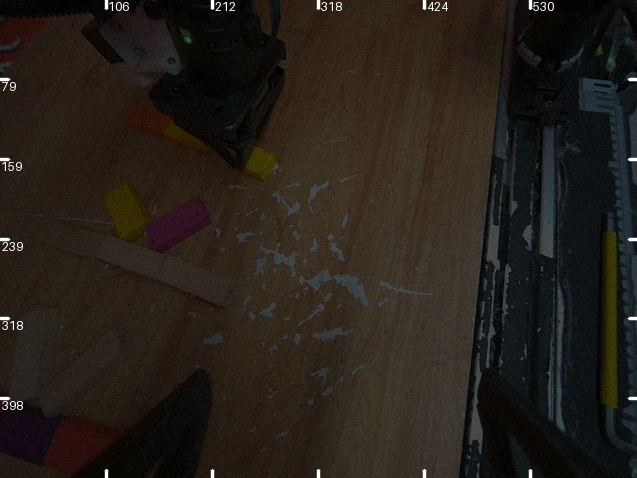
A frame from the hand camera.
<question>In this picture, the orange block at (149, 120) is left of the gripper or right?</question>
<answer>left</answer>
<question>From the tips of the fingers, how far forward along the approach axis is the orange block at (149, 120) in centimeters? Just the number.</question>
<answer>29.4</answer>
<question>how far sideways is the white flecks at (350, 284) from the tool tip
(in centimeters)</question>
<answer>right 0.7</answer>
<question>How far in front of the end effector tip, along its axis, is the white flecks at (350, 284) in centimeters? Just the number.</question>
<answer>14.8</answer>
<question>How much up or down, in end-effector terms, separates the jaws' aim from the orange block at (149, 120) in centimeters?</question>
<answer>up 5.3</answer>
